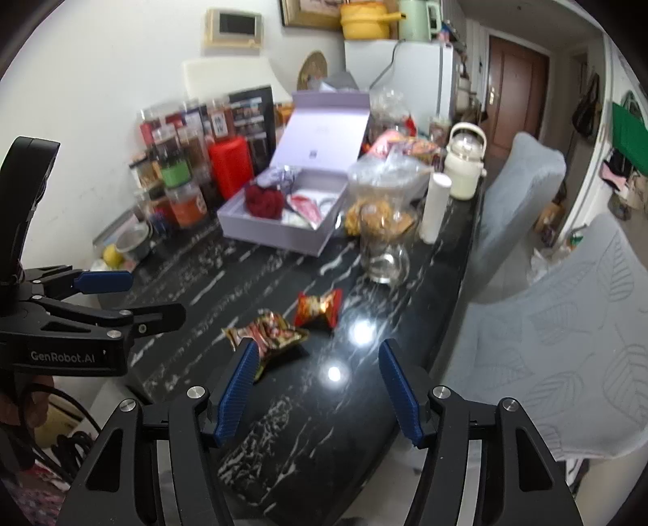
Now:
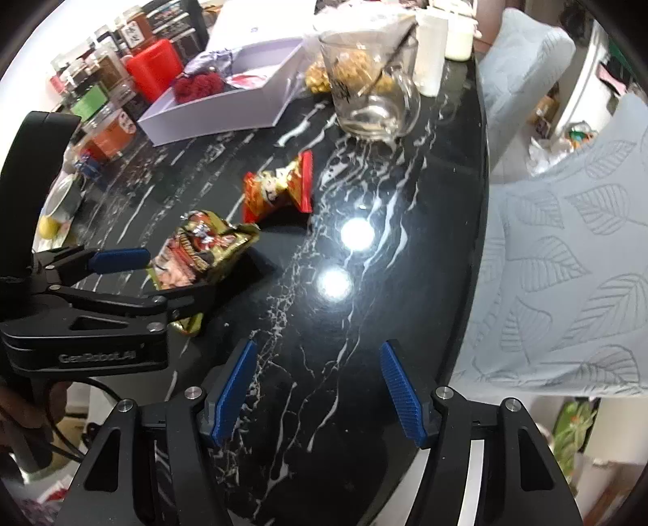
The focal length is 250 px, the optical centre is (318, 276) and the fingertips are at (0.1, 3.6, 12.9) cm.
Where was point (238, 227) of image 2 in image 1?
[296, 329]
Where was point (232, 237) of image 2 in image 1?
[290, 333]
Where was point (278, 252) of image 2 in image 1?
[312, 346]
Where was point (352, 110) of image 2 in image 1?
[372, 257]
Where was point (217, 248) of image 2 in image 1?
[281, 337]
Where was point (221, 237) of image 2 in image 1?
[283, 331]
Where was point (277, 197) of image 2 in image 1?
[319, 316]
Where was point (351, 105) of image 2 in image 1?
[371, 252]
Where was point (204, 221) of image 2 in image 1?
[274, 319]
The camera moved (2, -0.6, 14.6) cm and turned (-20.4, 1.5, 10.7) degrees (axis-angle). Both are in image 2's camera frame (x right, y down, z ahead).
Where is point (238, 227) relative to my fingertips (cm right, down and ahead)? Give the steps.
Match in image 1: (296, 329)
Lens distortion: small
With the camera's turn undone = (296, 329) rotated by (20.4, -1.5, -10.7) degrees = (292, 243)
Parallax in x = 292 - 238 = 54 px
Pixels from centre = 292 - 318 = -26 px
Depth = (focal length * move right - pixels from centre * move ahead) / parallax = (250 * 2 - (-26) * 14.6) / 54 = (500 - (-379.6)) / 54 = 879.6 / 54 = 16.3 cm
Right of the camera ≈ -5.5 cm
Down from the camera ≈ -3.4 cm
Offset = (right, down, depth) - fingertips = (-5.5, -3.4, 16.3) - (0.1, 3.6, 12.9) = (-5.6, -7.0, 3.4) cm
Between the fingers? no
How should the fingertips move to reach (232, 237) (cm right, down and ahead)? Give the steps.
Match in image 1: (290, 333)
Lens distortion: small
With the camera's turn undone = (290, 333) rotated by (20.4, -1.5, -10.7) degrees = (287, 248)
Parallax in x = 287 - 232 = 55 px
Pixels from centre = 287 - 318 = -31 px
Depth = (focal length * move right - pixels from centre * move ahead) / parallax = (250 * 2 - (-31) * 14.6) / 55 = (500 - (-452.6)) / 55 = 952.6 / 55 = 17.3 cm
Right of the camera ≈ -6.3 cm
Down from the camera ≈ -2.8 cm
Offset = (right, down, depth) - fingertips = (-6.3, -2.8, 17.3) - (0.1, 3.6, 12.9) = (-6.4, -6.4, 4.4) cm
Between the fingers? no
